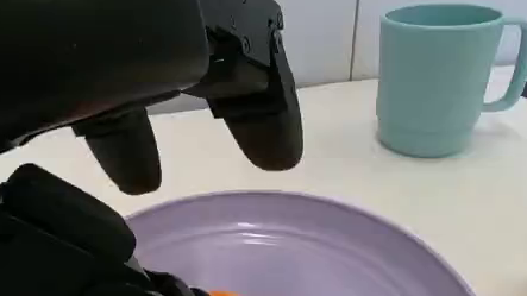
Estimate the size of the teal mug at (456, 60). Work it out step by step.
True size: about 11.3 cm
Opposite edges: (453, 153), (459, 5)
Size in pixels = sqrt((459 - 453)^2 + (153 - 5)^2) = 148 px
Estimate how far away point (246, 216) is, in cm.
27.8
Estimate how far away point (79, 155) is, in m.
0.403
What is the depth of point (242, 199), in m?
0.277
